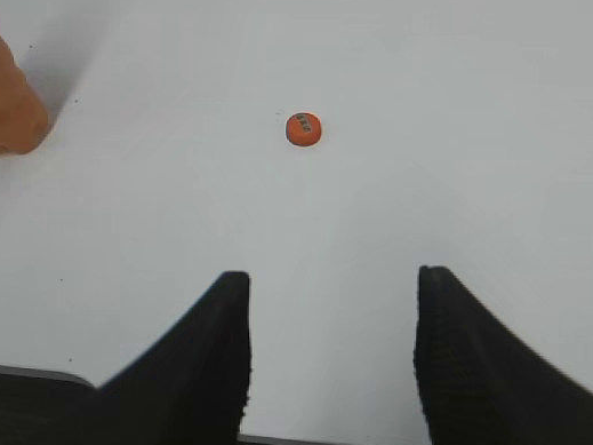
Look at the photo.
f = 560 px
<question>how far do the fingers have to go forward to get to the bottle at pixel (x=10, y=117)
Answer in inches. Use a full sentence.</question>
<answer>The gripper's remaining advance to be level with the bottle at pixel (x=10, y=117) is 12.6 in.</answer>
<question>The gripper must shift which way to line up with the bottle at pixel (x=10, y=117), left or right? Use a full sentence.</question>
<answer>From the hand's current position, the bottle at pixel (x=10, y=117) is to the left.</answer>
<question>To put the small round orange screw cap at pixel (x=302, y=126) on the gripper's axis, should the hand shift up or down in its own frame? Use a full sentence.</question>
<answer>For pointing at the small round orange screw cap at pixel (x=302, y=126), the required vertical shift in the end effector's frame is down.</answer>
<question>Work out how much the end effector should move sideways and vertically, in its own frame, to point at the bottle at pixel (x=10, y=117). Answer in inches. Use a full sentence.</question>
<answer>The sideways and vertical offset from the gripper's axis to the bottle at pixel (x=10, y=117) is 9.5 in to the left and 1.9 in down.</answer>
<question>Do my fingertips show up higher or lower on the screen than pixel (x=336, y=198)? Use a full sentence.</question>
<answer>The fingertips are lower in the 2D image.</answer>
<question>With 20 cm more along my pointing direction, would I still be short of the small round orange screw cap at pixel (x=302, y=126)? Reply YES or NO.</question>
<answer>YES</answer>
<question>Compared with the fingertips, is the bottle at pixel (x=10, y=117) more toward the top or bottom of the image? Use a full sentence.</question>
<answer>The bottle at pixel (x=10, y=117) is closer to the top edge than the fingertips.</answer>
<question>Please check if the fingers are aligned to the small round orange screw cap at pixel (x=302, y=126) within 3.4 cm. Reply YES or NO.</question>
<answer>NO</answer>
